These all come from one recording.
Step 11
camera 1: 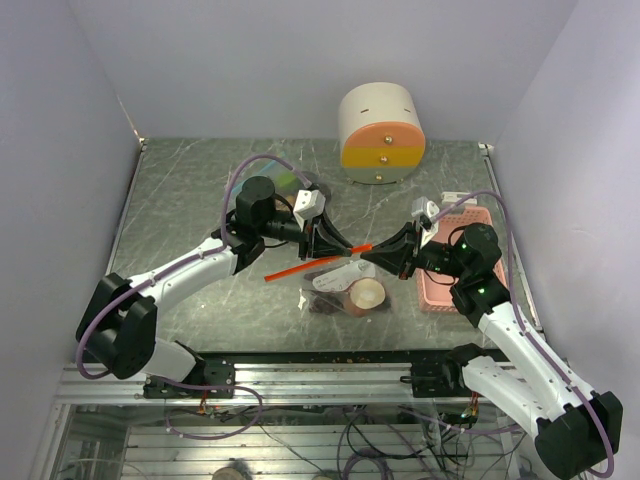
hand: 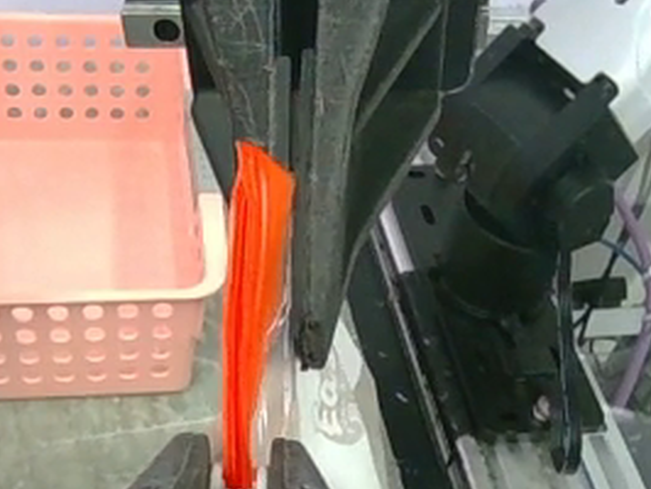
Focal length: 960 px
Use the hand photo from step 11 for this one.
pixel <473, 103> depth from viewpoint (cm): 45.0
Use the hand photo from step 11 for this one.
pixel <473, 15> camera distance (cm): 20.2
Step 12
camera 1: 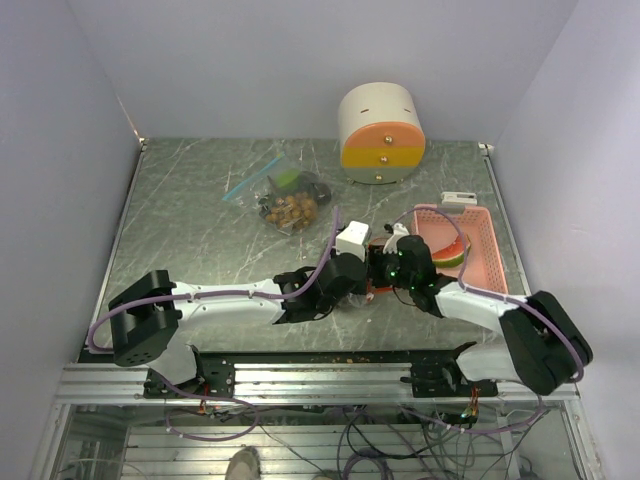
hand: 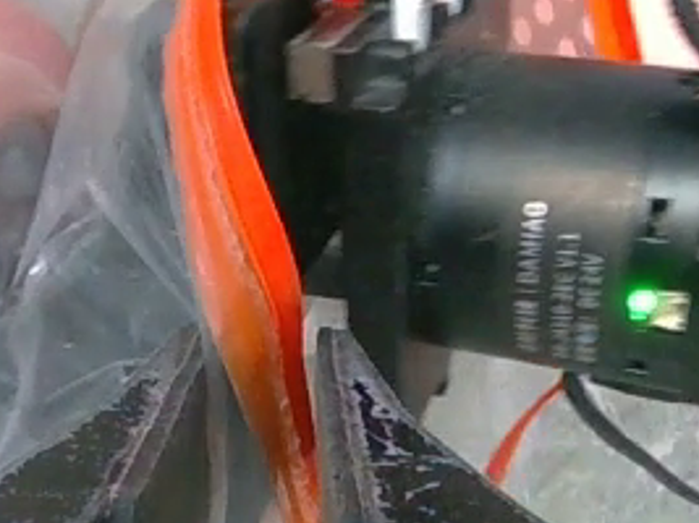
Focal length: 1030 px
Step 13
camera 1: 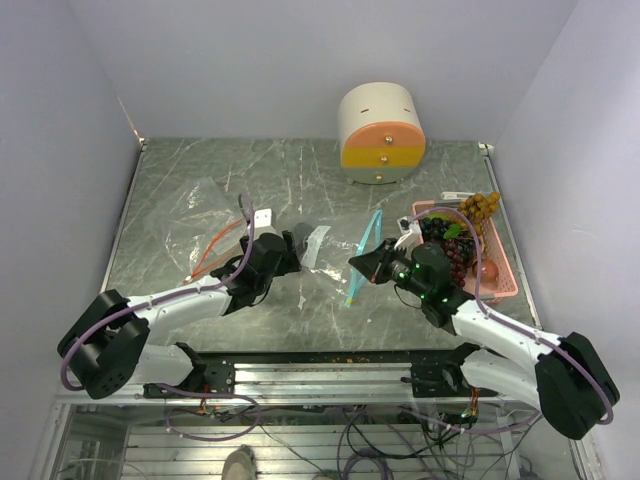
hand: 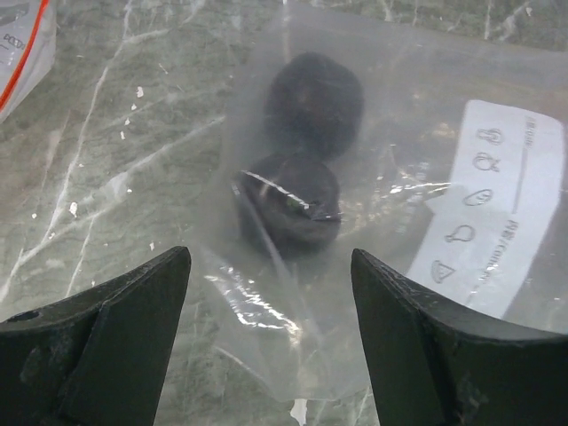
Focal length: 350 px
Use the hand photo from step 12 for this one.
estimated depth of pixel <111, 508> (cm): 8.1
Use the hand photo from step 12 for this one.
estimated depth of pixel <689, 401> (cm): 17.8
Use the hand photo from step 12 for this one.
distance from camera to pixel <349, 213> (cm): 16.7
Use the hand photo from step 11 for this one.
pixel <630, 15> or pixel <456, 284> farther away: pixel <456, 284>
